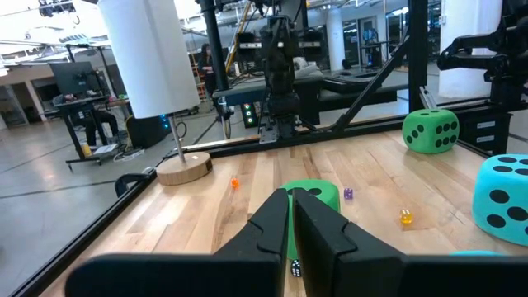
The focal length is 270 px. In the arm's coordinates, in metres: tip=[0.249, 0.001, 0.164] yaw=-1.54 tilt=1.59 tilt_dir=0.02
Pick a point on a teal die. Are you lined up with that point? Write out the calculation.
Teal die: at (501, 186)
Where the gripper would land, going straight down: below the image
Error right in the image ≈ 0.229 m
Error up in the image ≈ 0.165 m
Image right, in the arm's axes = (cos(yaw), sin(yaw)) = (cos(-1.54), sin(-1.54)) = (0.031, -1.000)
Image up, in the arm's axes = (-sin(yaw), cos(yaw)) = (1.000, 0.031)
Move = error right × image right + error up × image up = 0.229 × (0.031, -1.000) + 0.165 × (1.000, 0.031) = (0.172, -0.224) m
New position = tip + move = (0.249, 0.001) + (0.172, -0.224) = (0.421, -0.223) m
Length of the move = √(0.172² + (-0.224)²) = 0.282 m
Lined up (within 0.02 m)? 0.282 ≥ 0.02, so no
